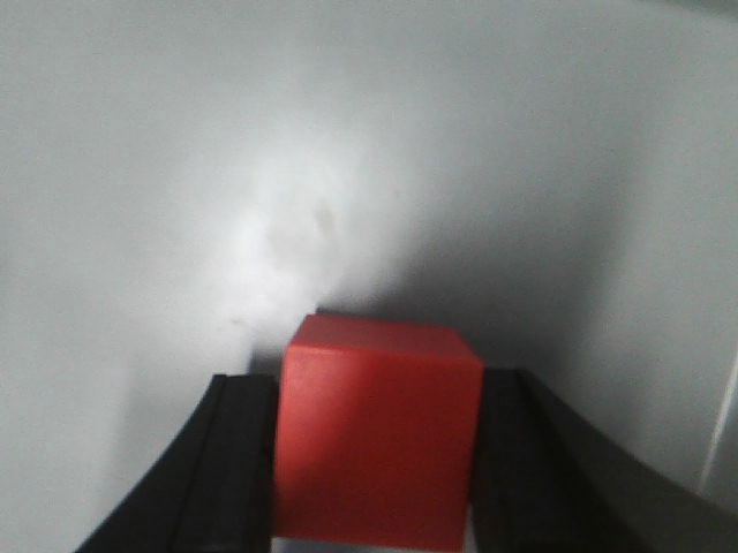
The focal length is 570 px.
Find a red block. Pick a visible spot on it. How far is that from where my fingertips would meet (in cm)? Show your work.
Where the fingertips would meet: pixel (370, 397), depth ≈ 12.0 cm
Red block: pixel (381, 396), depth ≈ 9.5 cm
Ahead = object depth - fingertip depth = 9.5 - 12.0 = -2.5 cm
Right of the fingertips ≈ 0.2 cm
Down from the fingertips ≈ -0.7 cm
Total distance = sqrt(ahead^2 + right^2 + down^2) = sqrt((-2.5)^2 + 0.2^2 + (-0.7)^2) = 2.6 cm
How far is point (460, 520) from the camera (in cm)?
8.4
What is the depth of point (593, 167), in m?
0.14
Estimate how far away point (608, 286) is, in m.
0.14
